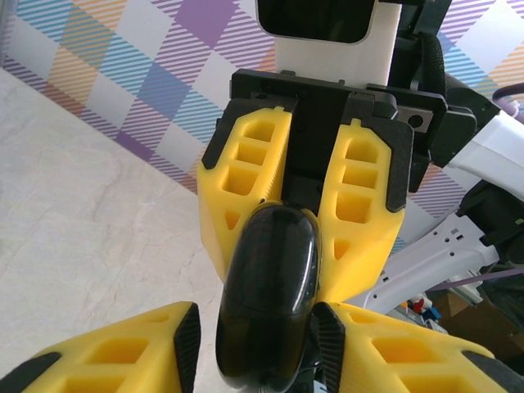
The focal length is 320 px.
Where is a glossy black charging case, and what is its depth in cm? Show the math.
Location: (266, 304)
Edges: (250, 375), (288, 207)
Size in the image = sqrt((288 - 250)^2 + (375 - 207)^2) = 172 px
Actual size: about 4.4 cm
Depth = focal length * actual size / size in the image = 320 * 4.4 / 172 = 8.2 cm
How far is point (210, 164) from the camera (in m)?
0.108
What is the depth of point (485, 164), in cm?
28.6
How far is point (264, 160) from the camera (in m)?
0.108
